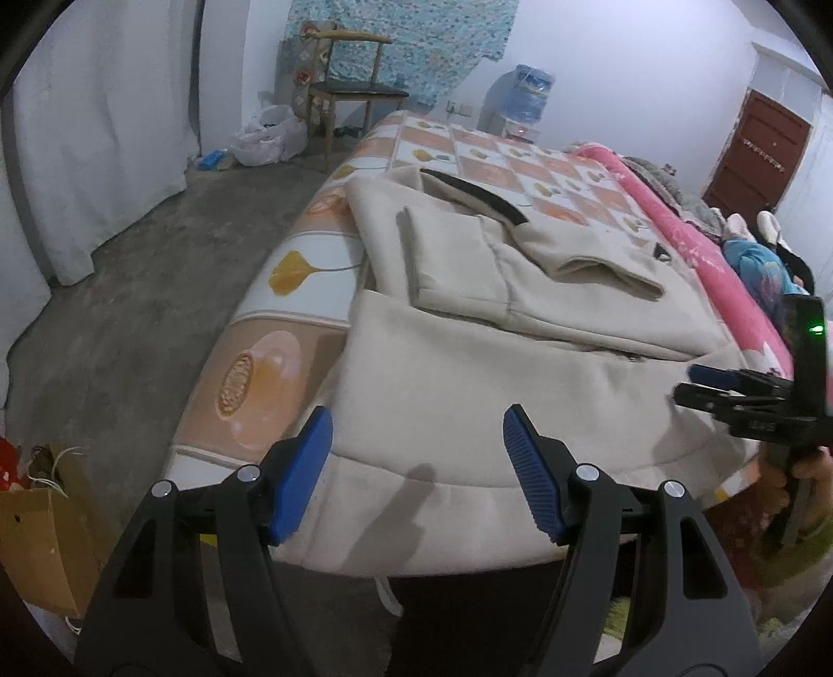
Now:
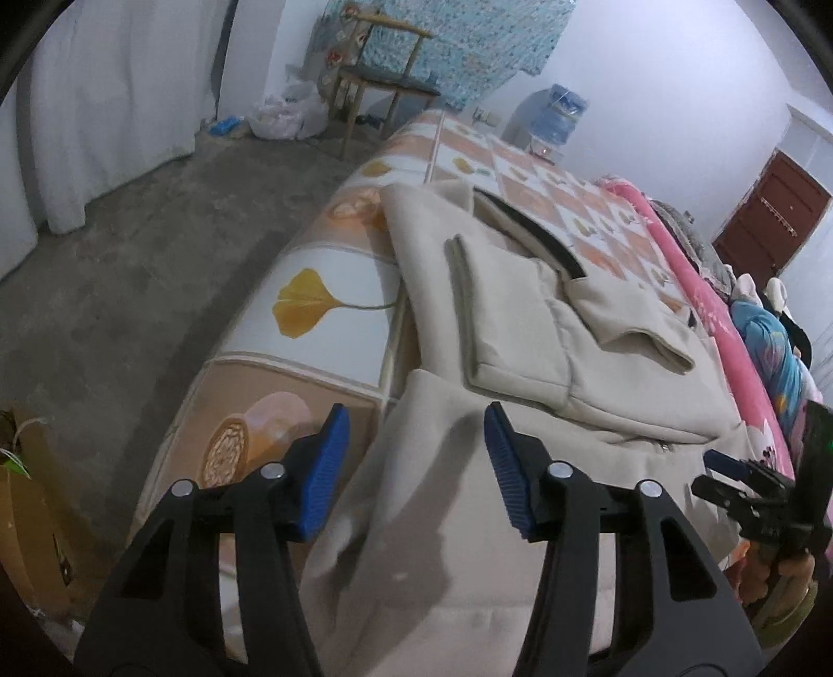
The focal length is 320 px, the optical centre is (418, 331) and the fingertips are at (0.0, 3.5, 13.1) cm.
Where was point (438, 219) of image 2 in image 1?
[389, 198]
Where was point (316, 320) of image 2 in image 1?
[300, 282]
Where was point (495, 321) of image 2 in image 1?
[434, 260]
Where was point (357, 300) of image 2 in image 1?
[330, 265]
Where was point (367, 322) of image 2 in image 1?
[339, 278]
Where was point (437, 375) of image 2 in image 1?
[381, 294]
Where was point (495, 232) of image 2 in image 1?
[444, 201]
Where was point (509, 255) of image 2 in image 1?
[454, 215]
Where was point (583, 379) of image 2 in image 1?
[523, 297]
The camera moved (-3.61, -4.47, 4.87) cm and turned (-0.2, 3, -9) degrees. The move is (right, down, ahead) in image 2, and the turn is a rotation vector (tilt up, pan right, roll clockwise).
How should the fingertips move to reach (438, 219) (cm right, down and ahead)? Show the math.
Match in image 1: (389, 198)
Lens distortion: small
Corrected for the turn = (389, 198) rotated by (0.2, -3, 9) degrees = (393, 192)
Parallax in x = 393 - 438 = -45 px
Pixels from centre = 393 - 418 = -25 px
Depth = (focal length * move right - pixels from centre * move ahead) / parallax = (320 * (-3.61) - (-25) * 4.87) / (-45) = (-1155.2 - (-121.75)) / (-45) = -1033.45 / (-45) = 23.0 cm
Right of the camera: about 1.5 cm
Down from the camera: about -8.5 cm
From the fingertips = (right, down, depth) - fingertips = (1.5, -8.5, 23.0) - (0.0, 3.5, 13.1) = (1.5, -12.0, 9.9) cm
Between the fingers? no
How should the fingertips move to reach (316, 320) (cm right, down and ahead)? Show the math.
Match in image 1: (300, 282)
Lens distortion: too large to triangulate
Depth: about 16.7 cm
Right of the camera: about -5.5 cm
Down from the camera: about -0.6 cm
From the fingertips = (right, down, depth) - fingertips = (-5.5, -0.6, 16.7) - (0.0, 3.5, 13.1) = (-5.5, -4.1, 3.6) cm
Between the fingers? no
